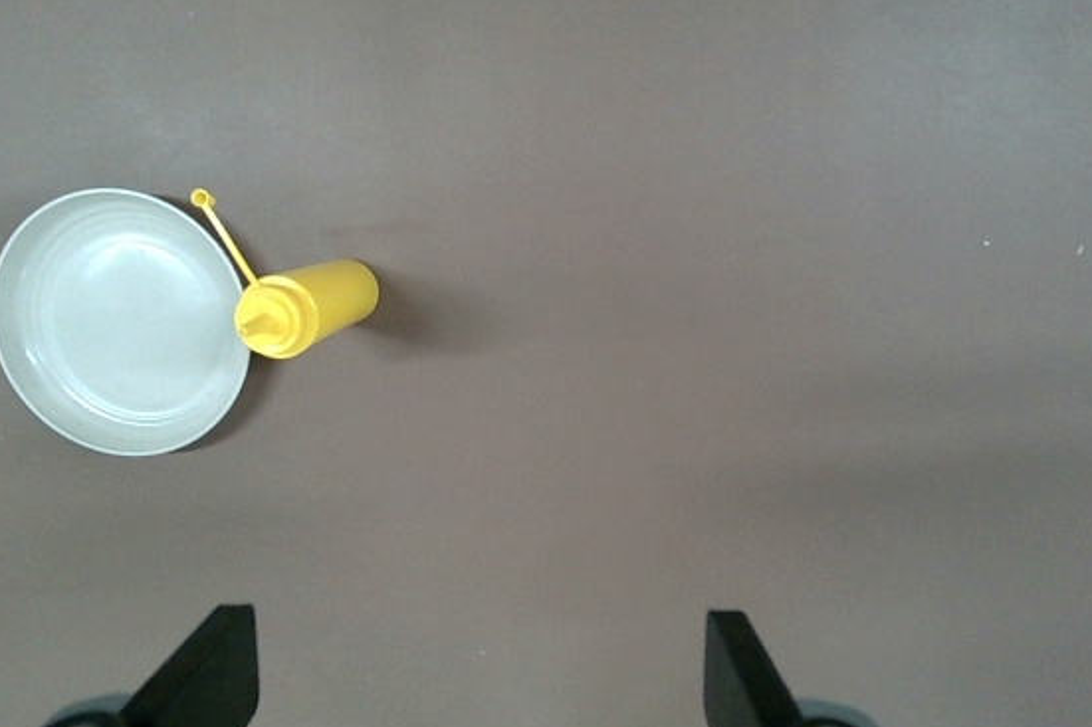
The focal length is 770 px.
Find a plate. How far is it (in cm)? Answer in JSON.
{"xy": [117, 343], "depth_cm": 58.3}
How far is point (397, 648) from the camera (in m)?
0.623
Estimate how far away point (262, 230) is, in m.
0.567
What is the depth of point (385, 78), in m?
0.542
